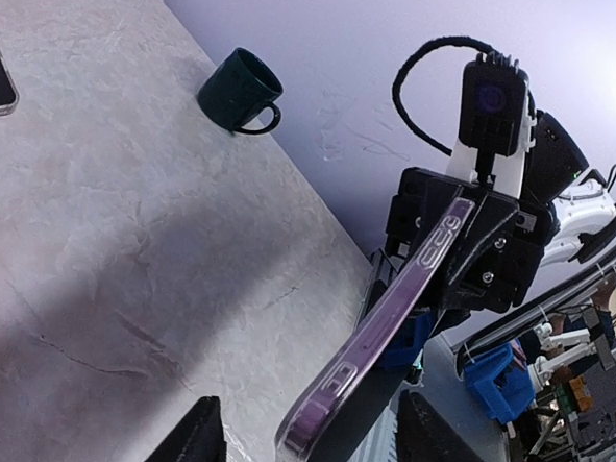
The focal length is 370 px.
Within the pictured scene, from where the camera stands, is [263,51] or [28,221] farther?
[263,51]

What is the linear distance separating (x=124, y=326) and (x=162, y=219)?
0.110m

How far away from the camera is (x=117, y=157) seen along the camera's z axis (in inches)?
11.36

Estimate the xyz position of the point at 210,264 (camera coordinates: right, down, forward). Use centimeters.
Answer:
(-8.5, 2.9, 31.4)

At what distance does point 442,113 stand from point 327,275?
347 millimetres

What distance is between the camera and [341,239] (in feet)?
1.898

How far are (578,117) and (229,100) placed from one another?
58.3cm

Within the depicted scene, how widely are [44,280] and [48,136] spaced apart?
0.125m

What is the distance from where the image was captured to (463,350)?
692 mm

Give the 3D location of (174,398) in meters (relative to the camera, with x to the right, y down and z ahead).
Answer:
(-0.086, 0.108, 0.211)

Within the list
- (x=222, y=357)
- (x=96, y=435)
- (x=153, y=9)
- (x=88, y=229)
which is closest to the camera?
(x=96, y=435)

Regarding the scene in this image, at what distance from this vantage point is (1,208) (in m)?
0.176

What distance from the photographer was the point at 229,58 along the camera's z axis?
0.434 metres

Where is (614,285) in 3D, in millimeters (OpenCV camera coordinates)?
(604, 107, 545)

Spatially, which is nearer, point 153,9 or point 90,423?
point 90,423

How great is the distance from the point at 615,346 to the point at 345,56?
815mm

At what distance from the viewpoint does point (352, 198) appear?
678mm

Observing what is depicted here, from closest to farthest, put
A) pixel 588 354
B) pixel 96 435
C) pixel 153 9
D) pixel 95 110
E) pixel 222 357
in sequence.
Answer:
pixel 96 435 → pixel 222 357 → pixel 95 110 → pixel 153 9 → pixel 588 354

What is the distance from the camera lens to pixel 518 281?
194 mm

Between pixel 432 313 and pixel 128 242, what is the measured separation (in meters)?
0.217

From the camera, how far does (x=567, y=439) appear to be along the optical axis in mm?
2487

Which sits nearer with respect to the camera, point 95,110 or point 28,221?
point 28,221

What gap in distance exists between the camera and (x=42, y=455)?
125 mm
